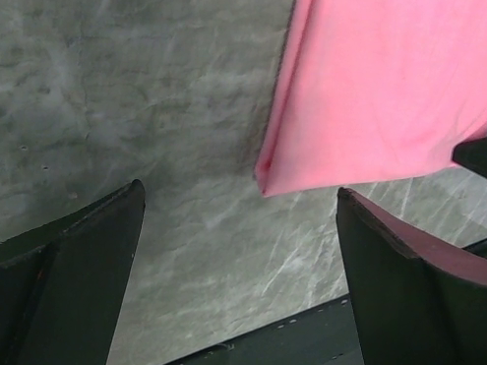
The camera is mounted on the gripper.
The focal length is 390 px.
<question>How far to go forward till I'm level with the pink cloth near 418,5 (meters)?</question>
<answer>0.107</answer>
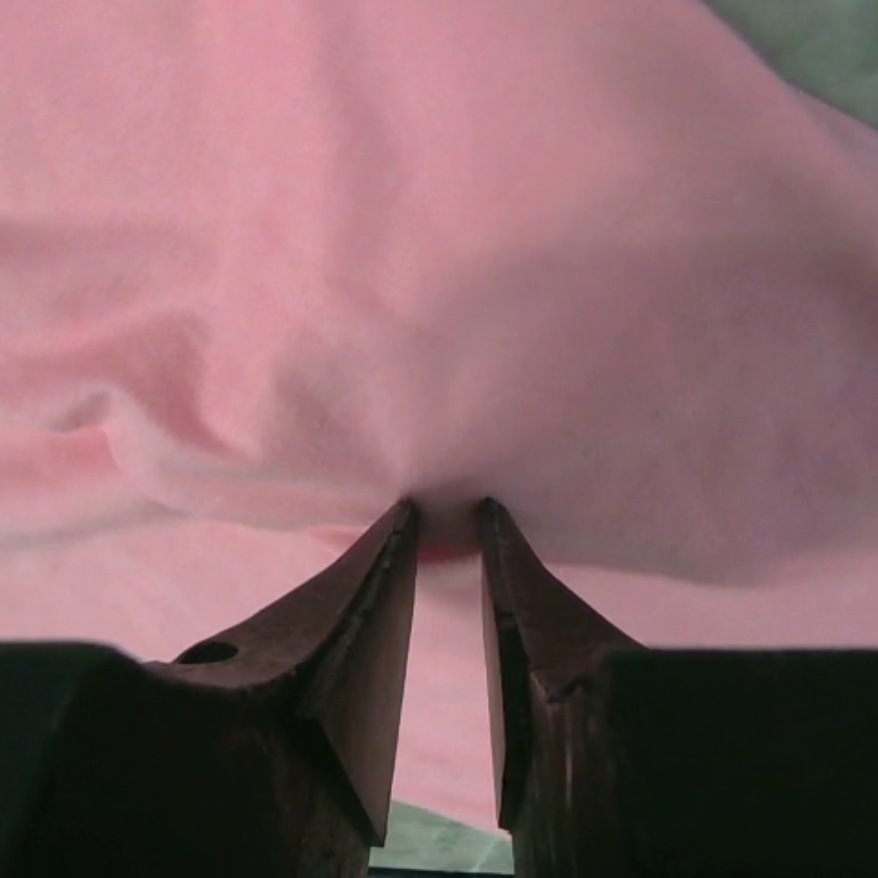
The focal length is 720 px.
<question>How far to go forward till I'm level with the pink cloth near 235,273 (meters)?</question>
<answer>0.023</answer>
